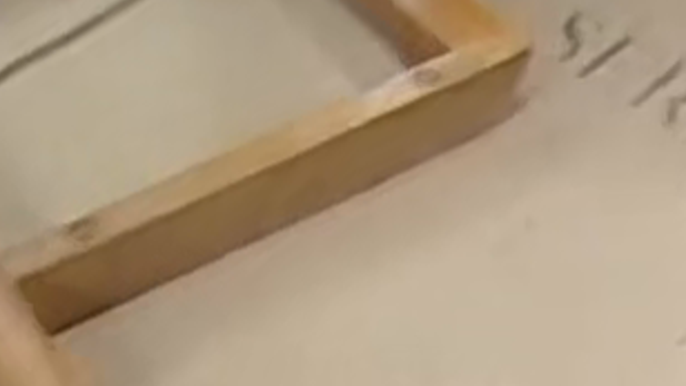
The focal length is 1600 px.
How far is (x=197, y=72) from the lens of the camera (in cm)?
91.9

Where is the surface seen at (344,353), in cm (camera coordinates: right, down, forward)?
(0.0, 7.2, 72.6)

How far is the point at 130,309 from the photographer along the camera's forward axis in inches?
29.22

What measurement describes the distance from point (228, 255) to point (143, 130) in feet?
0.51

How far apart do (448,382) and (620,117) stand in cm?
19.7

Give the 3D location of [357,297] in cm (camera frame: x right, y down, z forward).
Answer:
(0.6, 4.8, 73.9)

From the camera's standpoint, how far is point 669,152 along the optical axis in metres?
0.82

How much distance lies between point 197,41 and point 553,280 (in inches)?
11.07

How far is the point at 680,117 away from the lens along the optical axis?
834mm

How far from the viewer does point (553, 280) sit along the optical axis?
75.3 centimetres

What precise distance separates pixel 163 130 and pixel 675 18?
0.953 ft

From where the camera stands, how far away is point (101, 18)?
896 mm

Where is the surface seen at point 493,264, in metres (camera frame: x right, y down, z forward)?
(0.070, 0.033, 0.755)

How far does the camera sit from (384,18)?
2.973 ft

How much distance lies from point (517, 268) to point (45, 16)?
315 millimetres

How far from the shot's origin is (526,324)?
0.74 m

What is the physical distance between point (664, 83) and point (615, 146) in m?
0.06

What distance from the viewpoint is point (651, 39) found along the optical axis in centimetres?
88.0
